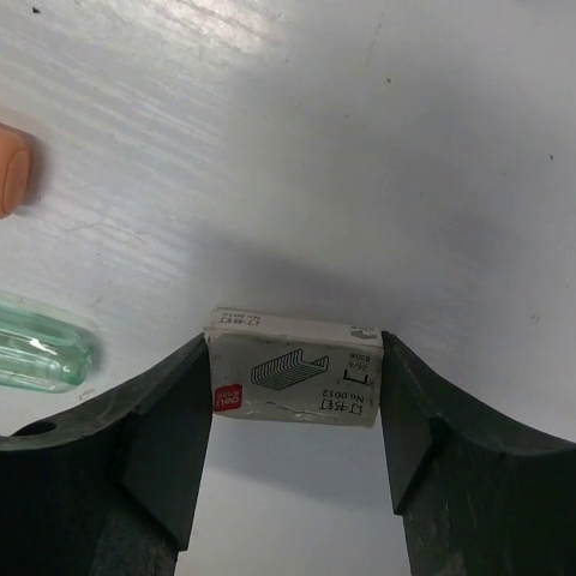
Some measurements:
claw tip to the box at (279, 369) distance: 0.013 meters
